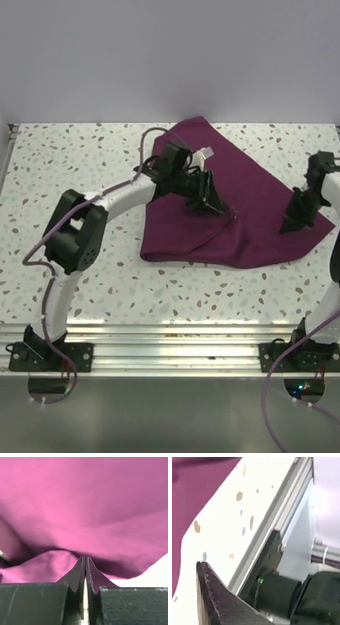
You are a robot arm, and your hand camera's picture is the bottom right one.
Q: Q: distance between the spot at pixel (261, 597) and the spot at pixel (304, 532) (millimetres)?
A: 273 mm.
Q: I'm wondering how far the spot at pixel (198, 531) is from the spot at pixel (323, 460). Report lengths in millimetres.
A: 397 mm.
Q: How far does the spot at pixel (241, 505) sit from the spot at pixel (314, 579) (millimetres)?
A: 155 mm.
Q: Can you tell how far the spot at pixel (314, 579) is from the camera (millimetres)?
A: 512 mm.
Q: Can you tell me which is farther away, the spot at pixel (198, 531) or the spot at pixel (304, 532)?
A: The spot at pixel (304, 532).
